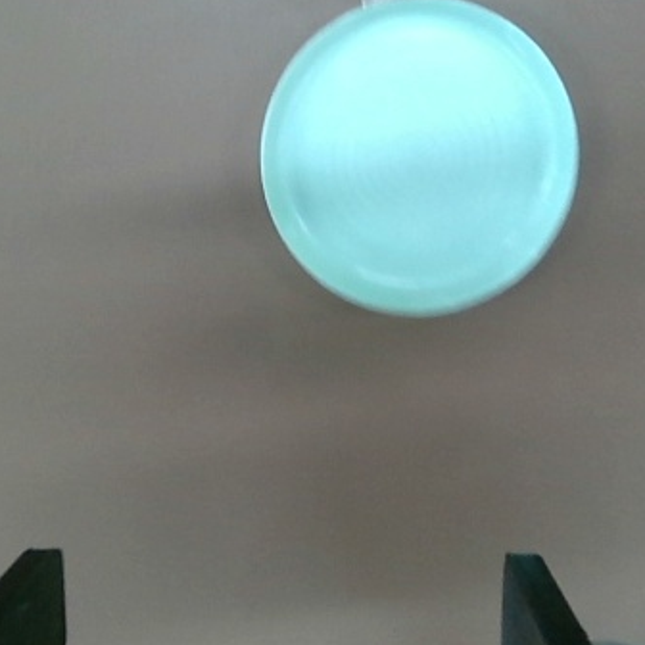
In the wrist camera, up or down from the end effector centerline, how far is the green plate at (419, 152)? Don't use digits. Twelve centimetres up
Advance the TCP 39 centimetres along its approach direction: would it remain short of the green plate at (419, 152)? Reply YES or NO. NO
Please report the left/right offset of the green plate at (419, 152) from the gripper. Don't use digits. Six centimetres to the right
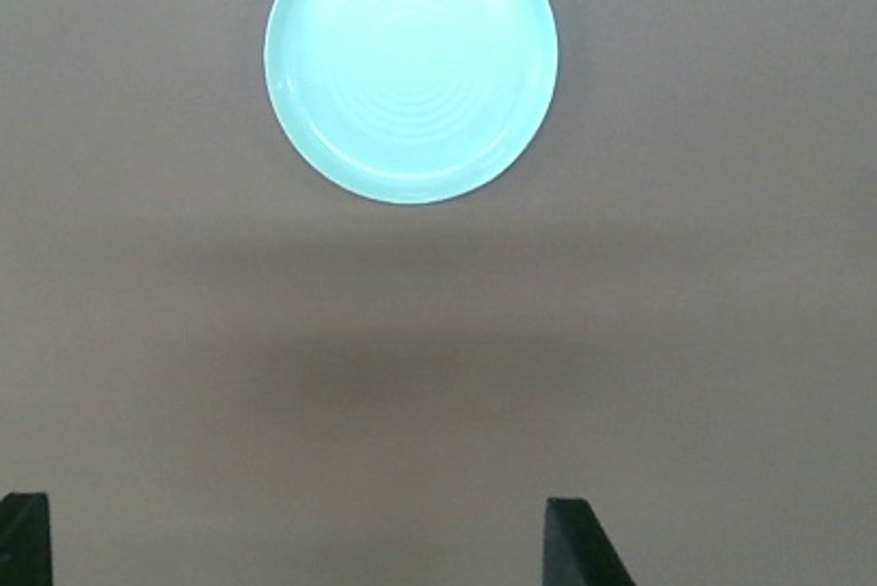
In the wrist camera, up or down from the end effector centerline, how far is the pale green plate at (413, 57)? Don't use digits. Twelve centimetres up
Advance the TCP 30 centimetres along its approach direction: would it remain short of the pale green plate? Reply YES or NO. YES
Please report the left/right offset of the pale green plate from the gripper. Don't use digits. Five centimetres to the right
